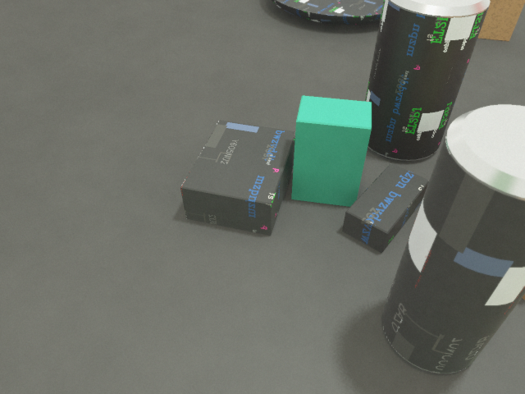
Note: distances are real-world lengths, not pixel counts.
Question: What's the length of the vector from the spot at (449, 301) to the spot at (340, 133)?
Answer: about 12.5 centimeters

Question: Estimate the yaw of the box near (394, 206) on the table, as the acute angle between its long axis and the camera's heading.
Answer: about 39°

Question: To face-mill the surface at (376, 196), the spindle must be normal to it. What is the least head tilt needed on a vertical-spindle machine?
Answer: about 0°

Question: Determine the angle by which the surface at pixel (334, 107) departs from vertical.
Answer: about 90°

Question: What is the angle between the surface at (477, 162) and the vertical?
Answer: about 46°

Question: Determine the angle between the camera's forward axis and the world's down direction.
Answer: about 45°

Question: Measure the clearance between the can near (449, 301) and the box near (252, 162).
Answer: about 8.5 centimeters

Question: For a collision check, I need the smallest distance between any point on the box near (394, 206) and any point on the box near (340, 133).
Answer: about 0.5 centimeters

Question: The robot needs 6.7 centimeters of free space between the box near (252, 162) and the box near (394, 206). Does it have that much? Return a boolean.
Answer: false

